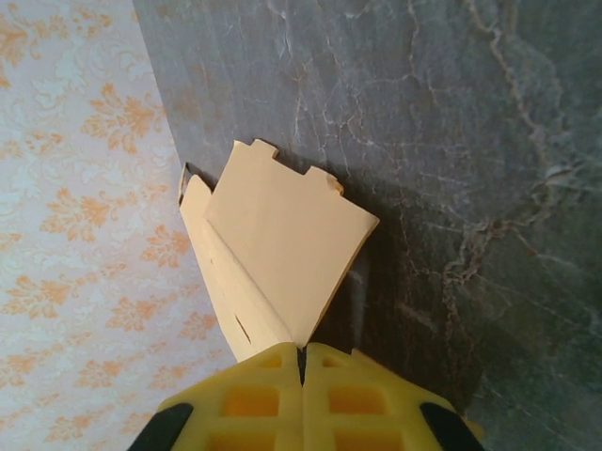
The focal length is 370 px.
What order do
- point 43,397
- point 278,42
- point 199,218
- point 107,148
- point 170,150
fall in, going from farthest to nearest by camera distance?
point 43,397
point 170,150
point 107,148
point 199,218
point 278,42

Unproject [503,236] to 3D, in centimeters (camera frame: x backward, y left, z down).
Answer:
(-6.5, -3.5, 0.2)

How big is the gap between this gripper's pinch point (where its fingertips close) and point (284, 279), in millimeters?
31

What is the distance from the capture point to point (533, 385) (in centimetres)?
7.2

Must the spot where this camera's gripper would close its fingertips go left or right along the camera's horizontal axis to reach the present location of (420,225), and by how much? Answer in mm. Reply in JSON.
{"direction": "right", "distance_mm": 26}

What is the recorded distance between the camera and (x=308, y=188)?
0.11m

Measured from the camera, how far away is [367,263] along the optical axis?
0.365ft

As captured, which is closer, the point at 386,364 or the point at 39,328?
the point at 386,364

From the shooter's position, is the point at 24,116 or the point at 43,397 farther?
the point at 43,397

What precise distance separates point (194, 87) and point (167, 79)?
6.3cm

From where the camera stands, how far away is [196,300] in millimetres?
449

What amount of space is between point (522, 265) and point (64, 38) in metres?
0.31

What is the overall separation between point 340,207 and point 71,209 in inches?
11.80

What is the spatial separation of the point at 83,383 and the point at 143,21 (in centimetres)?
39.9

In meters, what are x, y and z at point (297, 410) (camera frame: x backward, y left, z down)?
(-0.061, 0.001, 0.031)

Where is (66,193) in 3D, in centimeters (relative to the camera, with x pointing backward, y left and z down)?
(-30.3, 19.8, -2.4)

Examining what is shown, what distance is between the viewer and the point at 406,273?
3.76 inches

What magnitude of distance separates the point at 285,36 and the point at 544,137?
75mm

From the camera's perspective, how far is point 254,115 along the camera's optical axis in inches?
5.61

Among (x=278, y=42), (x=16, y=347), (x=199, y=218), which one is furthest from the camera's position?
(x=16, y=347)

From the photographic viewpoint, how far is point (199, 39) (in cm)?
16.5

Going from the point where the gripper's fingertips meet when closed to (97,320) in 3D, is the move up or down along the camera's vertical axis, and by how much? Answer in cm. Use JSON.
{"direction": "down", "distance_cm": 7.0}

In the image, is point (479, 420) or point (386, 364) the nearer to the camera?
point (479, 420)

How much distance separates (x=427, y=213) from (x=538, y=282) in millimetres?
25

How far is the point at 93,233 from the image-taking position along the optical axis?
0.34m

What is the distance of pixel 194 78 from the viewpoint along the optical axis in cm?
19.6

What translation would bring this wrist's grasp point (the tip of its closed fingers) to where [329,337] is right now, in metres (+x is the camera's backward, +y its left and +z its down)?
(-0.071, -0.011, 0.017)
